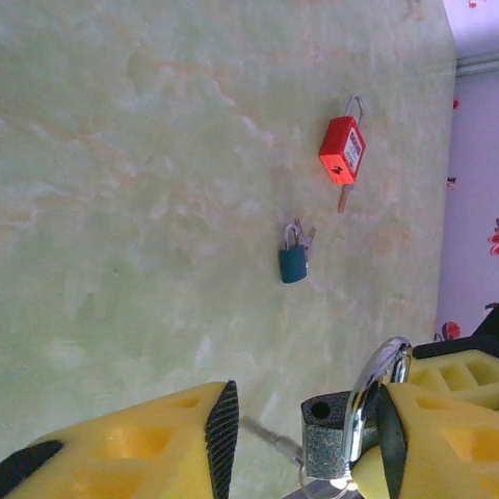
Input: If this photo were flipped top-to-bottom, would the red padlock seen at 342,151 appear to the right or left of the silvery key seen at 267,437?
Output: Right
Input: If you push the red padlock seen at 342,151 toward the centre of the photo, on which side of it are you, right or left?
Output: Right
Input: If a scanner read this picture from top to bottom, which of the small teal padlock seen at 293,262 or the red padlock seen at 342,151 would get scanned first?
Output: The red padlock
